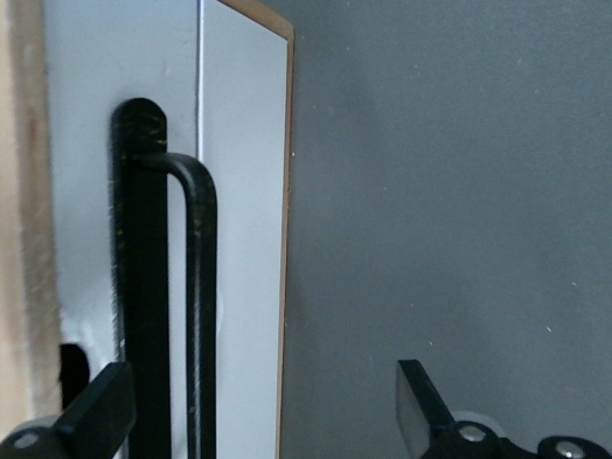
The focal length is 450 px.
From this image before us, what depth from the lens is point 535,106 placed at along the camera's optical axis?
26.6 cm

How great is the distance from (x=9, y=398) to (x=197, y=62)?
153mm

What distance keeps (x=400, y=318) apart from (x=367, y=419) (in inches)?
3.25

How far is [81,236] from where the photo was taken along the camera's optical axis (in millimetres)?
158

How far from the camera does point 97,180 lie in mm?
162

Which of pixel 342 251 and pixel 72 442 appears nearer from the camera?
pixel 72 442

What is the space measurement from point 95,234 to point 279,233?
16.6cm

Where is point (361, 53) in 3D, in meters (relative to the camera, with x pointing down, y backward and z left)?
(-0.116, -0.296, -0.036)

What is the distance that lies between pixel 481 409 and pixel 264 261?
0.570 ft

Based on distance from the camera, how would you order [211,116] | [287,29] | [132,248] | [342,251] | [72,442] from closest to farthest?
[72,442] → [132,248] → [211,116] → [287,29] → [342,251]

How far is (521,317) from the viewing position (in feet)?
0.937

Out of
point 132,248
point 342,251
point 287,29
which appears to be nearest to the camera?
point 132,248

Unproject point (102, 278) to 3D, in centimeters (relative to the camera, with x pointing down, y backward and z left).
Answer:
(1.8, -16.8, 7.7)

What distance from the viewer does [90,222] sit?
161 millimetres

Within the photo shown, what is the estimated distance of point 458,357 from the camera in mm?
303

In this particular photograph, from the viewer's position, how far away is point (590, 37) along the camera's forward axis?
0.822ft

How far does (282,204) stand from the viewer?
12.44 inches

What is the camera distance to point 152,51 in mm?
179

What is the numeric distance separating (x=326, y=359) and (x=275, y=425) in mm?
68

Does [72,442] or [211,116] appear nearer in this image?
[72,442]

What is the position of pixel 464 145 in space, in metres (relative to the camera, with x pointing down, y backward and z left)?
(-0.053, -0.283, -0.098)

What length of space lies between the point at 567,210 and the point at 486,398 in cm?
13.1
